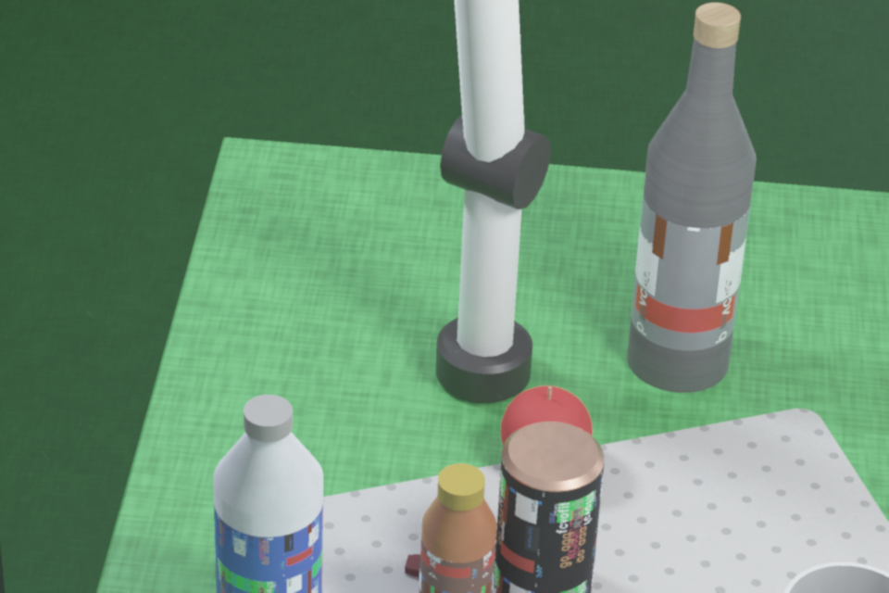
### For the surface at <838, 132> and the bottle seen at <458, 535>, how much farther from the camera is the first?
Roughly 198cm

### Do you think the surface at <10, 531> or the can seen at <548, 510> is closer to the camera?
The can seen at <548, 510>

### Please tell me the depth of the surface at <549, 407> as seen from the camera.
Roughly 184cm

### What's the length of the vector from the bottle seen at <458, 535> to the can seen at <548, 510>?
Roughly 6cm

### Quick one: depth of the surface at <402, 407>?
Roughly 192cm

